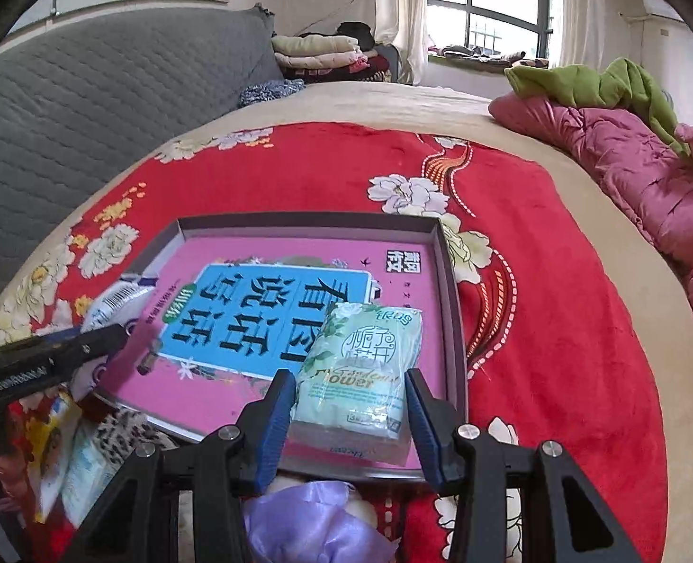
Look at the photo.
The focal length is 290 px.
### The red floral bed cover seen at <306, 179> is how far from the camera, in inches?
15.3 in

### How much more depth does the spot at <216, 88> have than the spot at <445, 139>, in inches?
16.3 in

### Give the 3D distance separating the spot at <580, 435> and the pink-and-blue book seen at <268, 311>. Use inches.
10.2 in

